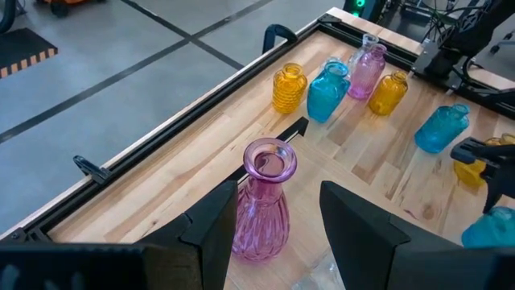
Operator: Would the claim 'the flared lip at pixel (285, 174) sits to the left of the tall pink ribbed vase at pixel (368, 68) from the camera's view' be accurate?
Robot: yes
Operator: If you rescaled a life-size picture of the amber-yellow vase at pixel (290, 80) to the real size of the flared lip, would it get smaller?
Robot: yes
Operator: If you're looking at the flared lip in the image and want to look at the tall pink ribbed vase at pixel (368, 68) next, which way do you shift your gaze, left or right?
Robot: right
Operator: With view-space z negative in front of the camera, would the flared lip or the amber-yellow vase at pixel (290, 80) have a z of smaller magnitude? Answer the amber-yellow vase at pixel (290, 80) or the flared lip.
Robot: the flared lip
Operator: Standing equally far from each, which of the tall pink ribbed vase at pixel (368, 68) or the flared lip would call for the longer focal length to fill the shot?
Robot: the flared lip
